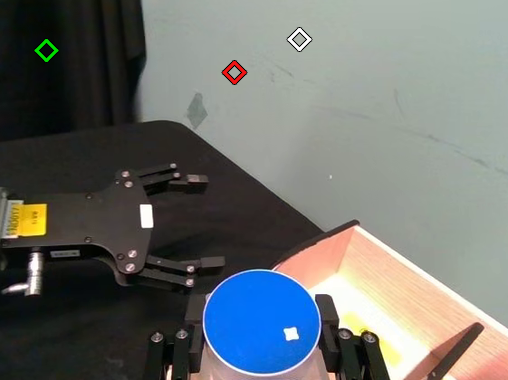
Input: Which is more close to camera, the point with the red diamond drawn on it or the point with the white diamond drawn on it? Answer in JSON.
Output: {"result": "point with the white diamond drawn on it"}
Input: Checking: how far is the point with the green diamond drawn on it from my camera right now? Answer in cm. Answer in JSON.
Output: {"result_cm": 75.1}
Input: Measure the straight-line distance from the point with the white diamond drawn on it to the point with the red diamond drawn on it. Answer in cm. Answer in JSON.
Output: {"result_cm": 14.8}
